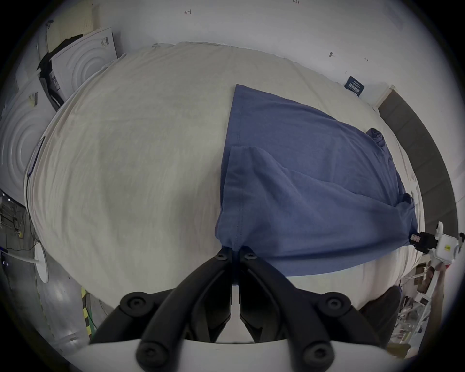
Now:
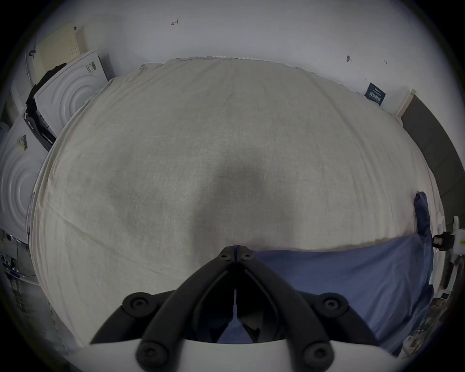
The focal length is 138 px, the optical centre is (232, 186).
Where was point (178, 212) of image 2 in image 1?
[211, 98]
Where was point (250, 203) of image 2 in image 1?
[247, 99]
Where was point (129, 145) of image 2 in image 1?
[172, 79]
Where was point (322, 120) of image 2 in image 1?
[292, 83]
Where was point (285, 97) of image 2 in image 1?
[269, 71]
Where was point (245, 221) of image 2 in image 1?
[246, 104]
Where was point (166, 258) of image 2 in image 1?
[203, 113]
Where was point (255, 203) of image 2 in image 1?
[250, 100]
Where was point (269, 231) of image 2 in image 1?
[258, 108]
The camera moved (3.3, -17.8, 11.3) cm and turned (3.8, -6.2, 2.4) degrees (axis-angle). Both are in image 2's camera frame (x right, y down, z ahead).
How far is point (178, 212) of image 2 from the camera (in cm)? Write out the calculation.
Match in image 1: (211, 98)
Lens distortion: too large to triangulate
Estimated depth ~ 13.2 cm
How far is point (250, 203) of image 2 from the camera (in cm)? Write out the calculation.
Match in image 1: (247, 99)
Lens distortion: too large to triangulate
Estimated depth ~ 13.7 cm
